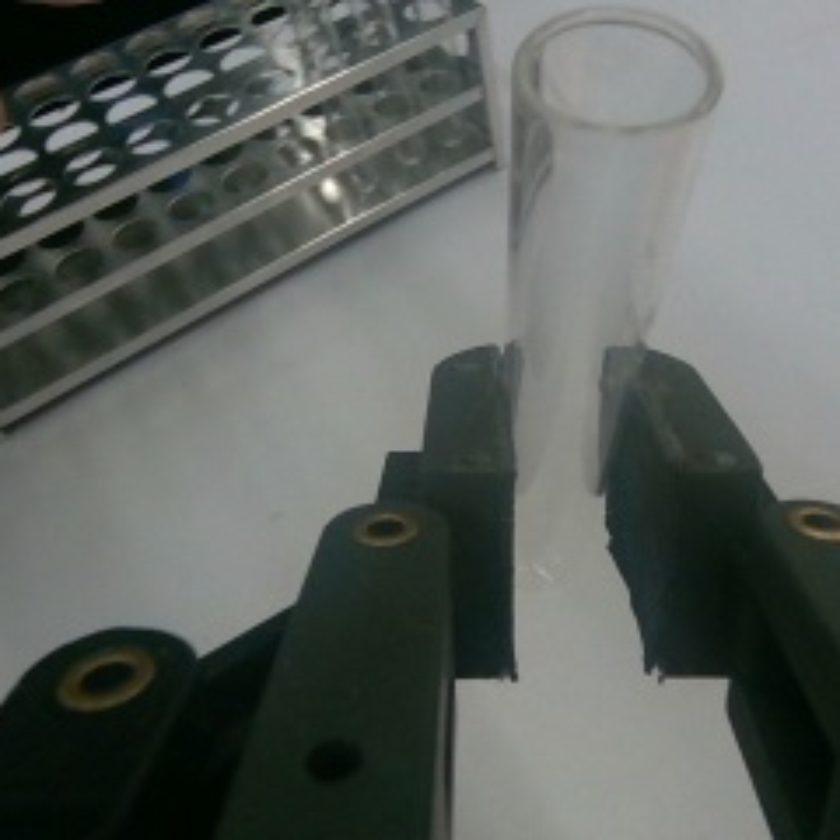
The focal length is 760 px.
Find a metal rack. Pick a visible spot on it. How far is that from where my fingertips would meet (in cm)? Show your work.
Where the fingertips would meet: pixel (562, 478), depth ≈ 11.2 cm
Metal rack: pixel (232, 138), depth ≈ 26.8 cm
Forward = object depth - fingertip depth = 26.8 - 11.2 = 15.6 cm
Right of the fingertips ≈ -10.4 cm
Down from the fingertips ≈ -10.9 cm
Straight-line distance = √(forward² + right² + down²) = √(15.6² + (-10.4)² + (-10.9)²) = 21.7 cm
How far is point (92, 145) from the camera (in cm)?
26.9
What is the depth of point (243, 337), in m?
0.304
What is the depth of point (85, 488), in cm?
27.0
